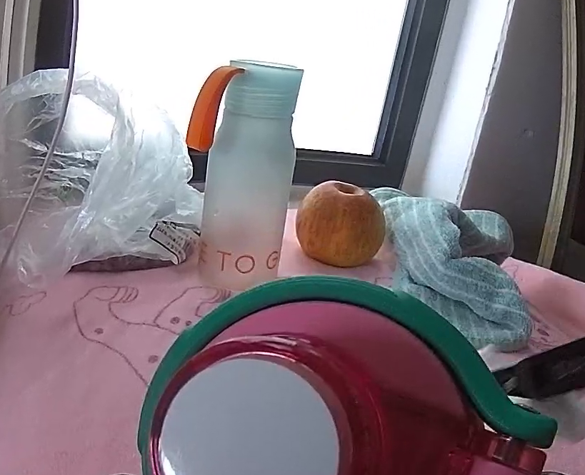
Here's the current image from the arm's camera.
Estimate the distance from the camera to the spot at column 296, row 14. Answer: 63.0 centimetres.
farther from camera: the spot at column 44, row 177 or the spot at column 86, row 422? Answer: The spot at column 44, row 177.
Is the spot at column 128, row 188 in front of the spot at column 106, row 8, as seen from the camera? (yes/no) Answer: Yes.
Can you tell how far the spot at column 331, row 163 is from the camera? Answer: 68.4 centimetres.
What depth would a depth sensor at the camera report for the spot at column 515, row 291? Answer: 38.7 centimetres.
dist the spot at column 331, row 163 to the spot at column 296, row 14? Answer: 20.1 centimetres.
